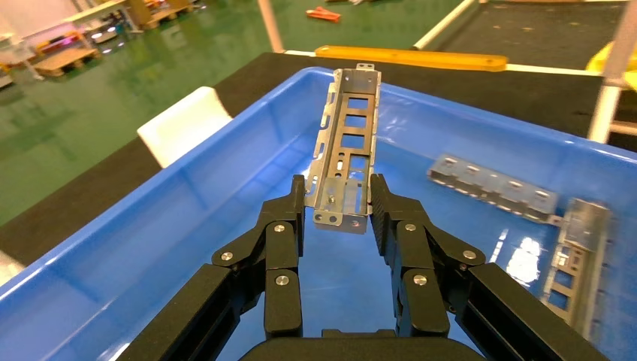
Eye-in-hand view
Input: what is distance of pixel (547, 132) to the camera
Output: Around 28.0 cm.
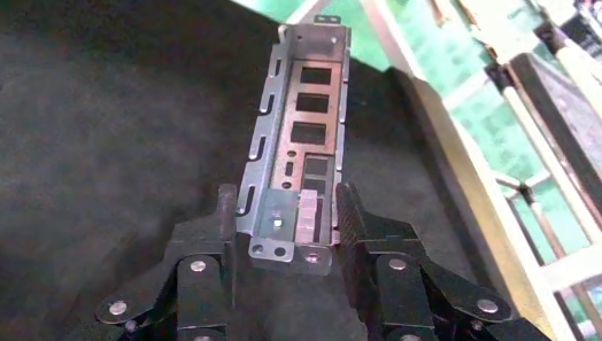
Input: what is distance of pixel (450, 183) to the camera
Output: Around 37.5 cm.
